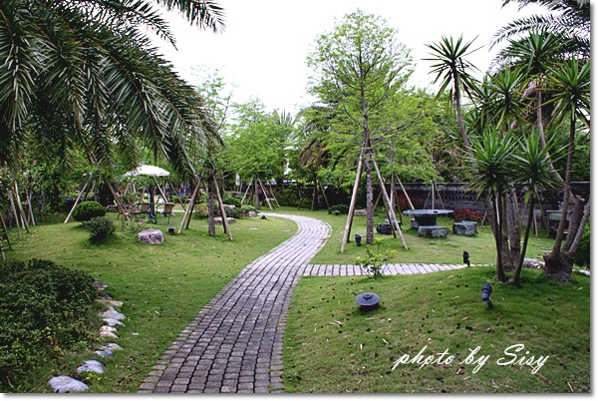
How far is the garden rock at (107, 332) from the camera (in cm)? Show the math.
Edge pixels: (98, 334), (118, 336)
Real size ~ 20.6 cm
Size in pixels = sqrt((118 - 98)**2 + (336 - 334)**2) = 20 px
Focal length ~ 450 px
Depth = focal length * real size / size in pixels = 450 * 20.6 / 20 = 463.5 cm
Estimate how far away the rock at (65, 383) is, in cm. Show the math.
Edge pixels: (48, 384), (86, 384)
Real size ~ 28.6 cm
Size in pixels = 86 - 48 = 38 px
Depth = focal length * real size / size in pixels = 450 * 28.6 / 38 = 338.7 cm
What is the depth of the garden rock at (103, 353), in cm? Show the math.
Edge pixels: (94, 353), (113, 353)
Real size ~ 17.5 cm
Size in pixels = 113 - 94 = 19 px
Depth = focal length * real size / size in pixels = 450 * 17.5 / 19 = 414.5 cm
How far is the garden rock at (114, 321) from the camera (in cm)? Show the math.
Edge pixels: (102, 320), (124, 325)
Real size ~ 26.4 cm
Size in pixels = sqrt((124 - 102)**2 + (325 - 320)**2) = 23 px
Depth = focal length * real size / size in pixels = 450 * 26.4 / 23 = 516.5 cm
